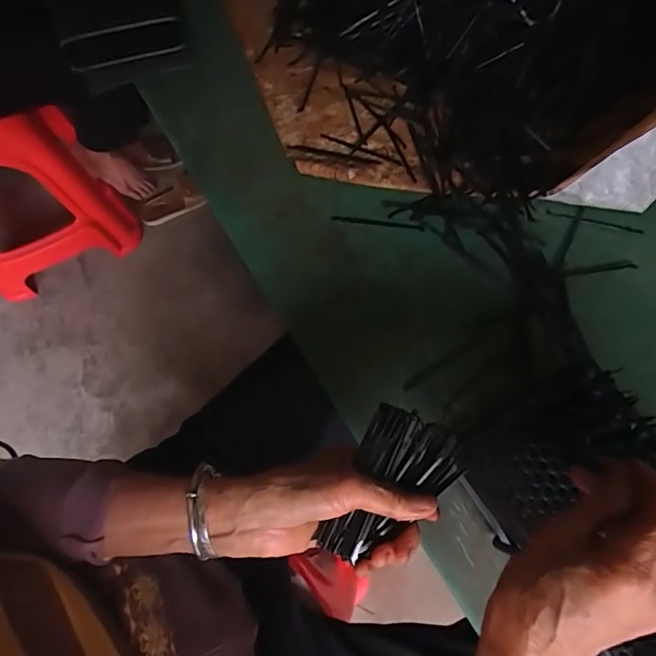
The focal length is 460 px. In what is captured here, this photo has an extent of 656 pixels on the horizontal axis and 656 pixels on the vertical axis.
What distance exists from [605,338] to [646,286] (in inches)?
3.25

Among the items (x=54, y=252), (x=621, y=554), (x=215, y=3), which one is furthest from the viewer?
(x=54, y=252)

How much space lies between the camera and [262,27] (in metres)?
0.620

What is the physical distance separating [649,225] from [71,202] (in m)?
1.109

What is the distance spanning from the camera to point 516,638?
0.810ft

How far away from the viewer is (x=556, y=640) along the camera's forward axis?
23.9cm

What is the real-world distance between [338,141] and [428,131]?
4.32 inches

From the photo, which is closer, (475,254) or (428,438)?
(428,438)

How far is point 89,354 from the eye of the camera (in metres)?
1.129

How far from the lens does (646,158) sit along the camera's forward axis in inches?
19.58

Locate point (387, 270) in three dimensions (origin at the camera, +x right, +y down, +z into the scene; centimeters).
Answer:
(6.7, -6.4, 51.1)

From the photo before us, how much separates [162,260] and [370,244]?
0.850 m

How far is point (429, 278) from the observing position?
0.506 metres

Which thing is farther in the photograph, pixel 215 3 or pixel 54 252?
pixel 54 252

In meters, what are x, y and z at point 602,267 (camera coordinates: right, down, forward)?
(0.308, -0.067, 0.510)

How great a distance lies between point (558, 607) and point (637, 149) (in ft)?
1.568

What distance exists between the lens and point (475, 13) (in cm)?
53.6

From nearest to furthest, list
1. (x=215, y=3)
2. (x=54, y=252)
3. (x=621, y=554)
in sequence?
(x=621, y=554), (x=215, y=3), (x=54, y=252)

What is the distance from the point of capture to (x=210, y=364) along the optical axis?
1.087 m

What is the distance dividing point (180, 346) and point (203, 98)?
64.0cm

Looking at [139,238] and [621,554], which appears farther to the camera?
[139,238]

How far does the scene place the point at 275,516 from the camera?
29.4 cm

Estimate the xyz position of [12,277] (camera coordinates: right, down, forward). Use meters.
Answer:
(-0.767, -0.123, 1.113)
